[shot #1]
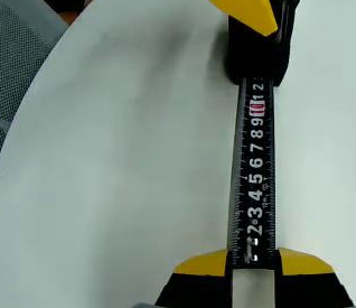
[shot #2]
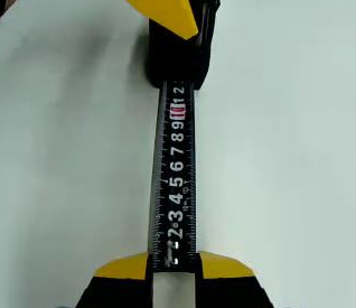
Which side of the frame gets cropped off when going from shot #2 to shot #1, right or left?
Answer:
right
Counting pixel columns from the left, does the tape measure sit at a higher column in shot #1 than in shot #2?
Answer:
yes
